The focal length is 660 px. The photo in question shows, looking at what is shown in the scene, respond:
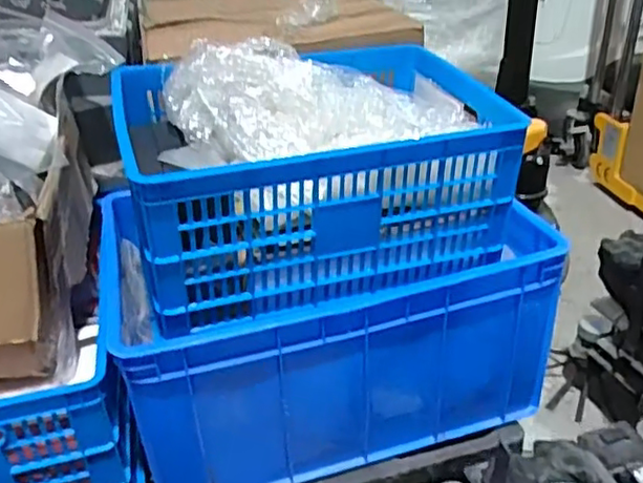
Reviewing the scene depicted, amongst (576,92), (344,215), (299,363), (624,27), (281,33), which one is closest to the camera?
(344,215)

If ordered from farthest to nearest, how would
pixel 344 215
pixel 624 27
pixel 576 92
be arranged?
pixel 576 92 > pixel 624 27 > pixel 344 215

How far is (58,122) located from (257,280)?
37.1 cm

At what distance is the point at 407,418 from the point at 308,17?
0.679m

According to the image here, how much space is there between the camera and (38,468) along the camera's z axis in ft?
2.549

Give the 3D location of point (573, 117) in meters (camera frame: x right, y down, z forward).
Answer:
(0.751, -0.371, 1.968)

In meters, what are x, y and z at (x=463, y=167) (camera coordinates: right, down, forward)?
(0.170, -0.089, 0.790)

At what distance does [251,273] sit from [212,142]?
0.573 feet

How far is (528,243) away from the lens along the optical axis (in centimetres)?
91.4

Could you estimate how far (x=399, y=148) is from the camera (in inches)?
29.34

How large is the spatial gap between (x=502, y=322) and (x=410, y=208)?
22.4 cm

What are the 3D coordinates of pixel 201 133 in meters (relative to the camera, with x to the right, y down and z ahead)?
(-0.150, -0.135, 0.825)

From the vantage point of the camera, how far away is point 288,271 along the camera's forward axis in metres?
0.791

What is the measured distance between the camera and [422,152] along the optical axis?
29.90 inches

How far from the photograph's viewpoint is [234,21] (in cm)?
112.3

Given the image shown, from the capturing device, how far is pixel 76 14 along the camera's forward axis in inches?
41.14

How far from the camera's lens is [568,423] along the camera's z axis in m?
1.178

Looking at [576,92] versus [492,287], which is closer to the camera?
[492,287]

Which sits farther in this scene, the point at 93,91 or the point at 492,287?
the point at 93,91

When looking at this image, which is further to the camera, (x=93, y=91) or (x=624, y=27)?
(x=624, y=27)

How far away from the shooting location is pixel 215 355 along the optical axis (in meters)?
0.767

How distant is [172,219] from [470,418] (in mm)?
541

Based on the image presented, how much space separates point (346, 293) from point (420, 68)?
1.284 ft
